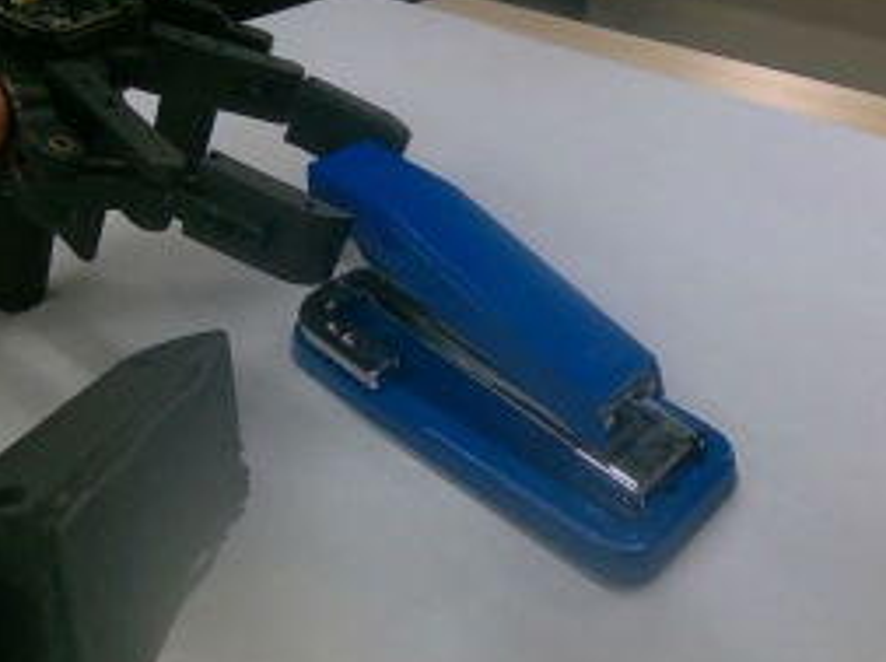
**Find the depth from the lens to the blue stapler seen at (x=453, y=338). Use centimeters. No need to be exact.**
20 cm

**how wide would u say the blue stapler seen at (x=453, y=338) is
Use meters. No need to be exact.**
0.06 m

